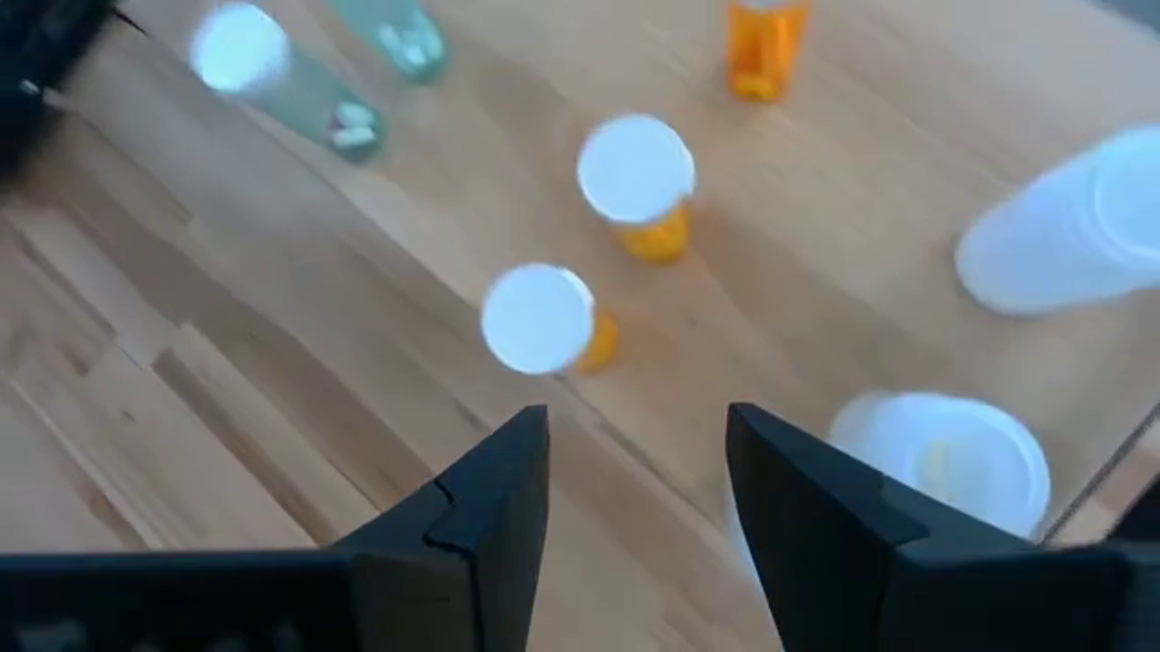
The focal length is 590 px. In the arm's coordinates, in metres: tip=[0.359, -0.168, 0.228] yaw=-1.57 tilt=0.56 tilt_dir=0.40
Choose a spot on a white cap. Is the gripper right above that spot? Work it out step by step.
White cap: pixel (635, 169)
Spot straight below the gripper: (685, 422)
Error right in the picture ≈ -0.005 m
Error up in the picture ≈ 0.060 m
Picture right, in the arm's axes = (cos(yaw), sin(yaw)) = (cos(-1.57), sin(-1.57)) = (0.001, -1.000)
Picture up, in the arm's axes = (-sin(yaw), cos(yaw)) = (1.000, 0.001)
Move = error right × picture right + error up × picture up = -0.005 × (0.001, -1.000) + 0.060 × (1.000, 0.001) = (0.060, 0.005) m
Goal = tip + move = (0.359, -0.168) + (0.060, 0.005) = (0.419, -0.163) m
Length of the move = √(0.060² + 0.005²) = 0.060 m
Lined up (within 0.02 m)? 0.060 ≥ 0.02, so no
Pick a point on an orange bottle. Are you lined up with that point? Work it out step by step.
Orange bottle: pixel (774, 46)
Spot straight below the gripper: (685, 422)
Error right in the picture ≈ 0.031 m
Error up in the picture ≈ 0.106 m
Picture right, in the arm's axes = (cos(yaw), sin(yaw)) = (cos(-1.57), sin(-1.57)) = (0.001, -1.000)
Picture up, in the arm's axes = (-sin(yaw), cos(yaw)) = (1.000, 0.001)
Move = error right × picture right + error up × picture up = 0.031 × (0.001, -1.000) + 0.106 × (1.000, 0.001) = (0.106, -0.031) m
Goal = tip + move = (0.359, -0.168) + (0.106, -0.031) = (0.465, -0.199) m
Length of the move = √(0.106² + (-0.031)²) = 0.110 m
Lined up (within 0.02 m)? 0.110 ≥ 0.02, so no
